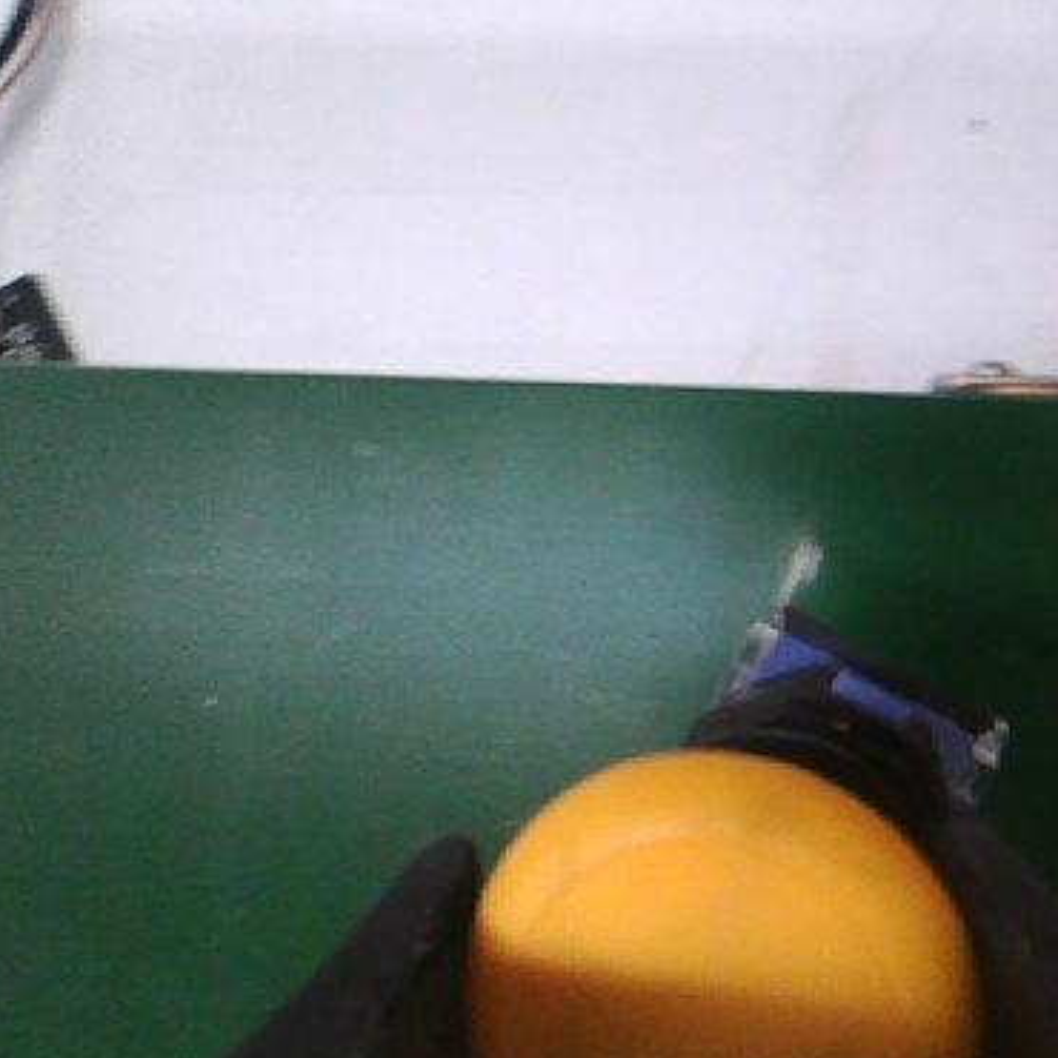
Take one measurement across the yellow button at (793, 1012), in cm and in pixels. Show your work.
Real size: about 3.4 cm
Opposite edges: (473, 1012), (976, 1012)
Size in the image = 976 - 473 = 503 px
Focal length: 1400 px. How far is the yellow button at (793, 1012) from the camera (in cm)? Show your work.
Distance from the camera = focal length * real size / size in the image = 1400 * 3.4 / 503 = 9.5 cm
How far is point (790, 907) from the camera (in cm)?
9.3
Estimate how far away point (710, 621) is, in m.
0.22
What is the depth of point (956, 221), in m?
0.28
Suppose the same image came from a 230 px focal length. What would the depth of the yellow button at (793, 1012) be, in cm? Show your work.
Distance from the camera = focal length * real size / size in the image = 230 * 3.4 / 503 = 1.6 cm
